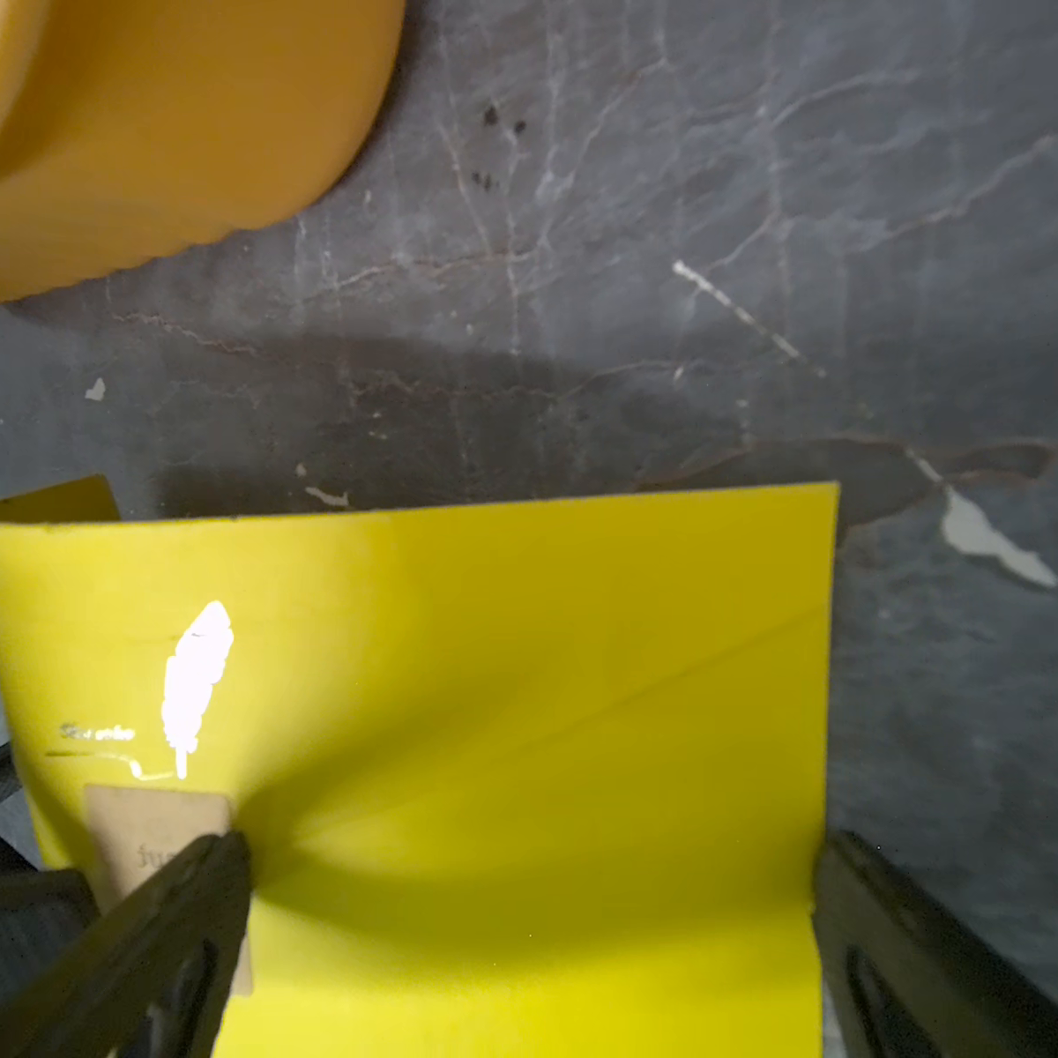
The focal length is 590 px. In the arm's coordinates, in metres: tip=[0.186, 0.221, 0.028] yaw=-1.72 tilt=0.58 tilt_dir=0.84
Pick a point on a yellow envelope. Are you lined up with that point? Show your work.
Yellow envelope: pixel (502, 721)
Going straight down, the gripper lands at: (533, 864)
Gap right in the image ≈ -0.004 m
Gap up in the image ≈ 0.023 m
Image right, in the arm's axes = (cos(yaw), sin(yaw)) = (cos(-1.72), sin(-1.72)) = (-0.149, -0.989)
Image up, in the arm's axes = (-sin(yaw), cos(yaw)) = (0.989, -0.149)
Move = gap right × image right + gap up × image up = -0.004 × (-0.149, -0.989) + 0.023 × (0.989, -0.149) = (0.023, 0.001) m
New position = tip + move = (0.186, 0.221) + (0.023, 0.001) = (0.209, 0.222) m
Distance to move = √(0.023² + 0.001²) = 0.023 m
Lined up (within 0.02 m)? 0.023 ≥ 0.02, so no
